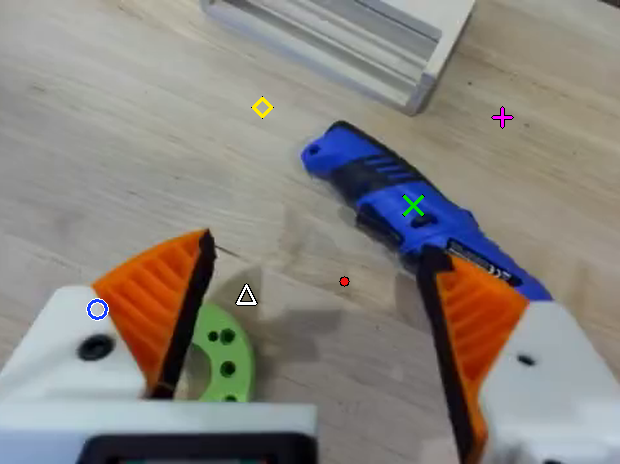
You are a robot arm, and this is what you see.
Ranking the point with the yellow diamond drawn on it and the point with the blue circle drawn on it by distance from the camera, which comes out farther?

The point with the yellow diamond drawn on it is deeper.

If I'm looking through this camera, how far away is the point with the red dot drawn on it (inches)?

Approximately 12.6 in.

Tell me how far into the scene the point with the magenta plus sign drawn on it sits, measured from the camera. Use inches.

Around 14.1 in.

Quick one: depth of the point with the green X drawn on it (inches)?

11.6 in from the camera.

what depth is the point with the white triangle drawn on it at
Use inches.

The point with the white triangle drawn on it sits about 12.3 in away.

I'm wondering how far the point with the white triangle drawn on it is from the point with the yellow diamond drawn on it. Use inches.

Looks like 5.4 in.

